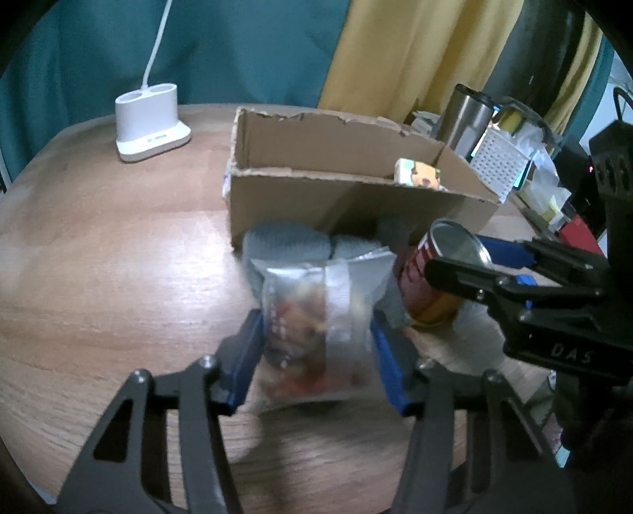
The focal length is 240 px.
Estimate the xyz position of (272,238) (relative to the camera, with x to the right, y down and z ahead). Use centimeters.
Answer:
(-2.5, -1.0, 14.0)

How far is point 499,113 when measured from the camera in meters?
0.291

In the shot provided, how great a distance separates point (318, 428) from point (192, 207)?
7.69 inches

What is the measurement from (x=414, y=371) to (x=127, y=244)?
206mm

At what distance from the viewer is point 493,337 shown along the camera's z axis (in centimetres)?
16.9

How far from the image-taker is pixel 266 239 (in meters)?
0.139

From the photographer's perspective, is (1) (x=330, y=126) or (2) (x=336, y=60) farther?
(2) (x=336, y=60)

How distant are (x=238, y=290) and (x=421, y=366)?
0.120m

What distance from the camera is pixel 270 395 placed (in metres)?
0.099

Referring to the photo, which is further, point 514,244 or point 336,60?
point 336,60

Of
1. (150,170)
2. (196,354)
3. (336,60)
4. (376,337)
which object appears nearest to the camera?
(376,337)

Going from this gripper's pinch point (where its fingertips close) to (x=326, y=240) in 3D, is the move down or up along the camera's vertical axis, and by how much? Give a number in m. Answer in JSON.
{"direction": "up", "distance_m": 0.044}

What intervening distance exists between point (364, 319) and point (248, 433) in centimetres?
8.6

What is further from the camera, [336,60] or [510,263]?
[336,60]

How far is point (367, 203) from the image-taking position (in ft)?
0.519

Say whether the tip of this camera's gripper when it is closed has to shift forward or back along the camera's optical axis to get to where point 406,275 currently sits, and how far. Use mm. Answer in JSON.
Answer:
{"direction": "forward", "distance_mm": 24}

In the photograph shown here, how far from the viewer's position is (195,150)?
0.832ft

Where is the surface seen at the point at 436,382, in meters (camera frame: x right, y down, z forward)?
(0.039, 0.041, 0.064)

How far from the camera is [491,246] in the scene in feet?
0.465

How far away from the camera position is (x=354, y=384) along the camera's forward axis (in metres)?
0.096

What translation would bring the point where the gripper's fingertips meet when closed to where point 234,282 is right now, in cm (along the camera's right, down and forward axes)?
(-5.4, -1.7, 2.6)

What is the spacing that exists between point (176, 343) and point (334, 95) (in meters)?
0.525

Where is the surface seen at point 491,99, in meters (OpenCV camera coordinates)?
(0.325, -0.288, 0.284)

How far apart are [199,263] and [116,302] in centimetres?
7.0

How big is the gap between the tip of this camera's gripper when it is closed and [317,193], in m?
0.073

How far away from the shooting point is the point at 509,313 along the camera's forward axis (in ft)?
0.237

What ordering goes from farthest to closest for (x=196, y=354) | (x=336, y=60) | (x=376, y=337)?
(x=336, y=60)
(x=196, y=354)
(x=376, y=337)
